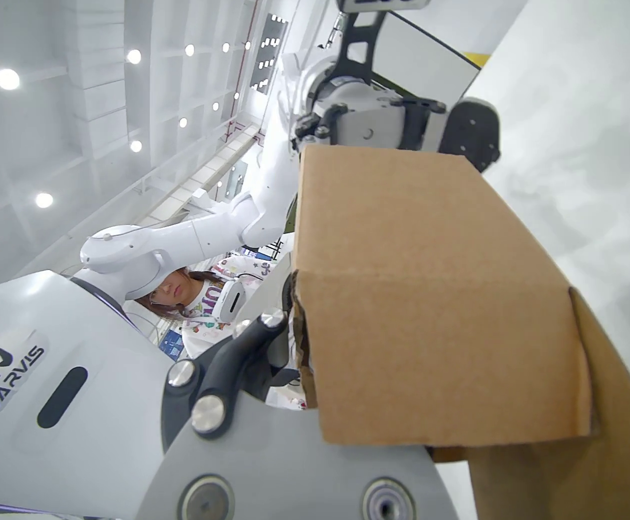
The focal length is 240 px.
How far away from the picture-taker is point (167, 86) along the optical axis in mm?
4248

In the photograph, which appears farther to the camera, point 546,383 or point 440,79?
point 440,79

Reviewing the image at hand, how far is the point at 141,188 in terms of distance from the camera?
4.876 m

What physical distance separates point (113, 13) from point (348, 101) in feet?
17.407

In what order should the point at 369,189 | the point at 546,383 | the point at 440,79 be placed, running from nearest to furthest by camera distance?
the point at 546,383 → the point at 369,189 → the point at 440,79

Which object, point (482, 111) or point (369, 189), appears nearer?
point (369, 189)

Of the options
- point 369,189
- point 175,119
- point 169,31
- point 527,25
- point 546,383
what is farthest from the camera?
point 175,119

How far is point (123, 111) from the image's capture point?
152.53 inches

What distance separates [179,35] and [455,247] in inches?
241.47

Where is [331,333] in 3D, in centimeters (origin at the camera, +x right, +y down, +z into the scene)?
(0.4, 1.8, 5.9)

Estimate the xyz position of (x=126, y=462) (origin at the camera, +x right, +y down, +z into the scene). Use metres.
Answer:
(-0.243, 0.262, 0.284)

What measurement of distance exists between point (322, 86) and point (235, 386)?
26.2 centimetres

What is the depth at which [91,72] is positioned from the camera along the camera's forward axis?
3102 millimetres

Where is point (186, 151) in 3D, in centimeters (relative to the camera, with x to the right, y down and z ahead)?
(-317.1, -265.9, 552.8)

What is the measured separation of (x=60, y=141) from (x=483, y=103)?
5444mm

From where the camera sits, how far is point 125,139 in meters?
4.112

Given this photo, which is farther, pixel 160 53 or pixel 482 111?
pixel 160 53

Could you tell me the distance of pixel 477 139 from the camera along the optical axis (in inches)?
6.02

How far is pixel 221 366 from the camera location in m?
0.068

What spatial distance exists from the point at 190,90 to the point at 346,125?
21.411 ft

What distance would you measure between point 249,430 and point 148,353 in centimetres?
40.0

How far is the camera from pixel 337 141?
0.586 ft

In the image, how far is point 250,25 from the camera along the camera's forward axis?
16.995 ft
